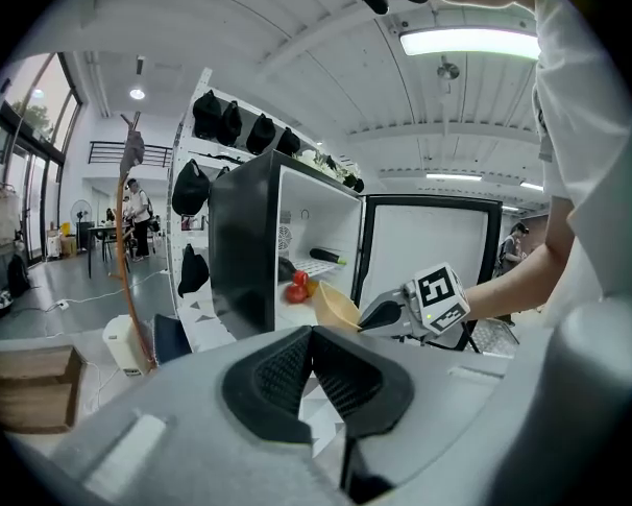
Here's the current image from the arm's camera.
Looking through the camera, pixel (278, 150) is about 99.1 cm away.
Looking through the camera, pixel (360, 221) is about 55.8 cm away.
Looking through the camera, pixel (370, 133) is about 235.2 cm away.
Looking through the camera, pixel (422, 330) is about 21.1 cm away.
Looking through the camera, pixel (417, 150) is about 256.2 cm away.
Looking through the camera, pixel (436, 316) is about 18.5 cm away.
